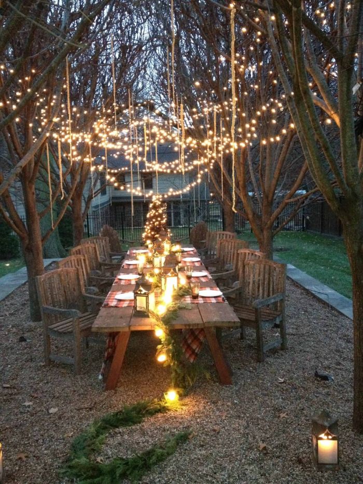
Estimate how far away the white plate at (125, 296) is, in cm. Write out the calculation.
Opposite edges: (114, 297), (133, 295)
Physical span ≈ 22.9 cm
Span in pixels = sqrt((133 - 114)^2 + (297 - 295)^2) = 19 px
Focal length ≈ 410 px
Distance = focal length * physical span / span in pixels = 410 * 22.9 / 19 = 494.2 cm
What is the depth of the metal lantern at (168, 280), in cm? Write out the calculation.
Opposite edges: (169, 266), (169, 291)
Physical span ≈ 27.9 cm
Span in pixels = 291 - 266 = 25 px
Distance = focal length * physical span / span in pixels = 410 * 27.9 / 25 = 457.6 cm
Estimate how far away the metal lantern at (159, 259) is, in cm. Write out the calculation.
Opposite edges: (157, 251), (157, 268)
Physical span ≈ 25.4 cm
Span in pixels = 268 - 251 = 17 px
Distance = focal length * physical span / span in pixels = 410 * 25.4 / 17 = 612.6 cm
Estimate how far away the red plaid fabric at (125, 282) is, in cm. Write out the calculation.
Opposite edges: (114, 280), (134, 283)
Physical span ≈ 29.4 cm
Span in pixels = sqrt((134 - 114)^2 + (283 - 280)^2) = 20 px
Distance = focal length * physical span / span in pixels = 410 * 29.4 / 20 = 602.7 cm
